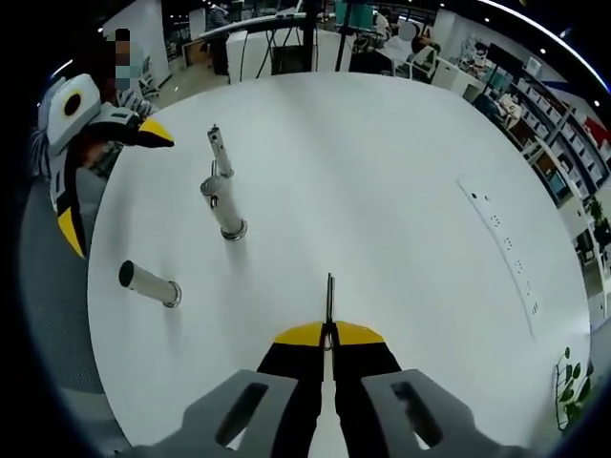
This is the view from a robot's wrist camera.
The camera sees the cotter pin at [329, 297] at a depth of 6.3in.
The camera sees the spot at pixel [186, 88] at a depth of 80.1in.
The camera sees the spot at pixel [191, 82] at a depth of 85.5in.
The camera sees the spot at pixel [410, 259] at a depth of 7.3in.
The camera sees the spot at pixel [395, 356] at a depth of 5.6in.
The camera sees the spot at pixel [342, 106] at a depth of 12.6in.
